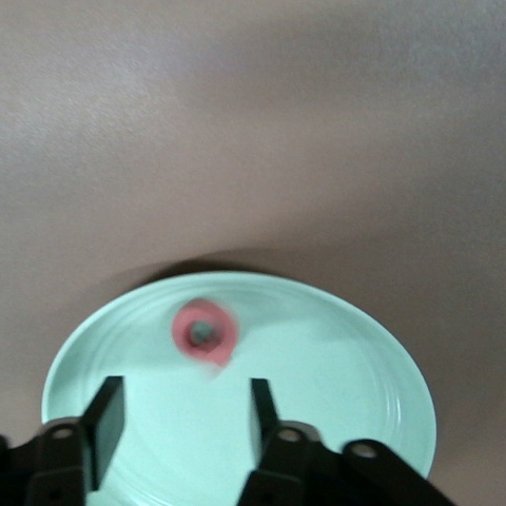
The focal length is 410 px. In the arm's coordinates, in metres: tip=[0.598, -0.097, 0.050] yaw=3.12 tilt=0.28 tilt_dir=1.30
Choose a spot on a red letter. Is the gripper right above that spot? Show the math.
Red letter: pixel (206, 332)
Where the gripper would land: (197, 348)
Offset right in the image ≈ 0.005 m
Offset up in the image ≈ 0.007 m
Image right, in the arm's axes = (cos(yaw), sin(yaw)) = (cos(3.12), sin(3.12)) = (-1.000, 0.022)
Image up, in the arm's axes = (-sin(yaw), cos(yaw)) = (-0.022, -1.000)
Move = offset right × image right + offset up × image up = 0.005 × (-1.000, 0.022) + 0.007 × (-0.022, -1.000) = (-0.005, -0.007) m
Target = tip + move = (0.598, -0.097) + (-0.005, -0.007) = (0.593, -0.104) m
Length of the move = √((-0.005)² + (-0.007)²) = 0.009 m
Lined up (within 0.02 m)? 0.009 < 0.02, so yes
